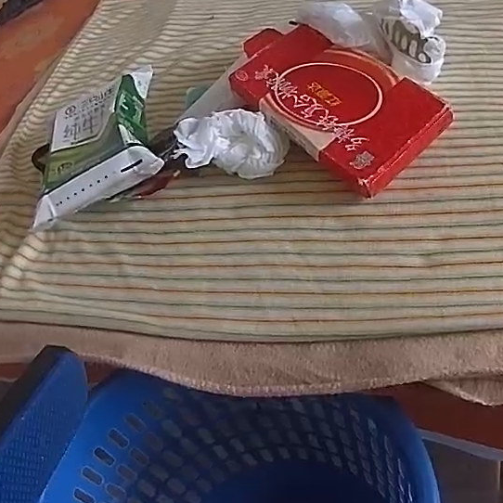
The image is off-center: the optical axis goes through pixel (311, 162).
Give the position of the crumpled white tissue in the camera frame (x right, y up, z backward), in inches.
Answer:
(-2.1, 1.0, -14.2)
